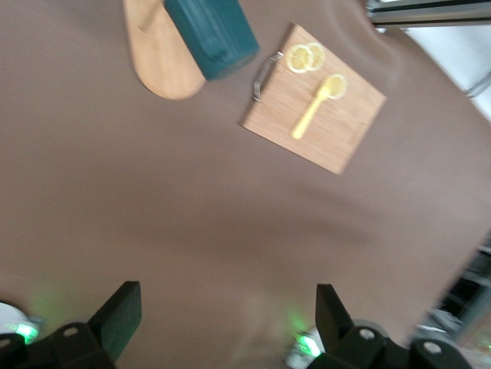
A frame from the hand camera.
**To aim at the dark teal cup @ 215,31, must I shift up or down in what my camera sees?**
up

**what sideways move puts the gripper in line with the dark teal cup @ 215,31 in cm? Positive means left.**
2.4

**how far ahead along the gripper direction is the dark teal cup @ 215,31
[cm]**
16.7

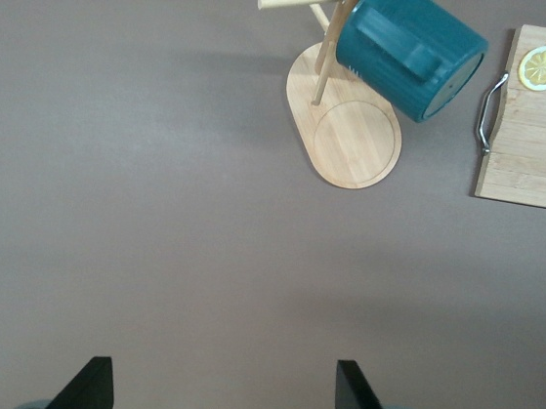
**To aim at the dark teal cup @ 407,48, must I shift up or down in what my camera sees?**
up

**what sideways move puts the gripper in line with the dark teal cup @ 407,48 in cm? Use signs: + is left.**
-13.0

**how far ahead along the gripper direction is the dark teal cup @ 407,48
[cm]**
13.8

